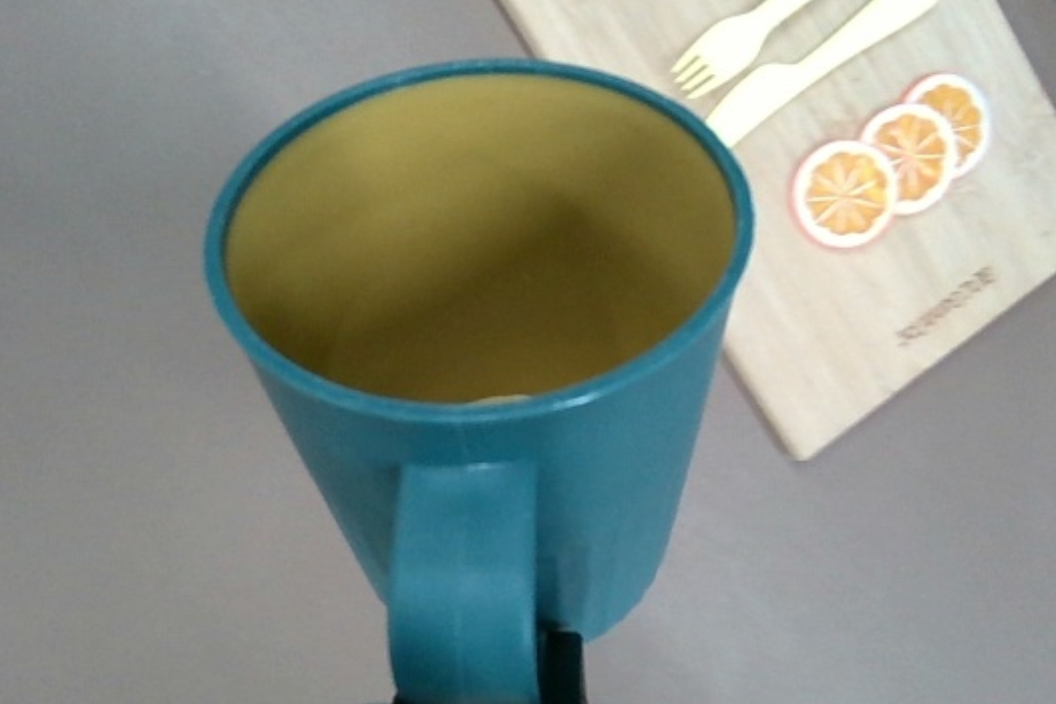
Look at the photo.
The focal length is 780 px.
If a claw at its widest opening fit the cup @ (475,262) with no room to spare, could it pick up the handle @ (463,564)? yes
Which would need the smaller protective sleeve, the cup @ (475,262) or the handle @ (463,564)? the handle
With y measured upward from the image's bottom edge, is the y of the cup @ (475,262) less than the y of the handle @ (463,564)? no
